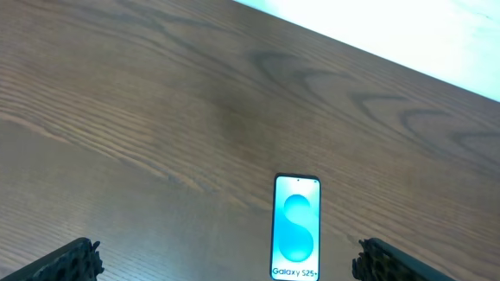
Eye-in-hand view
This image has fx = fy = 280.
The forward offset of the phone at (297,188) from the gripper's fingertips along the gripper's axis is 30.8 cm.
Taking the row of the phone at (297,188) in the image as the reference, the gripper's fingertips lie below it.
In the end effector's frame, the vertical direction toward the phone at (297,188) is down.
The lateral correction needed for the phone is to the right.
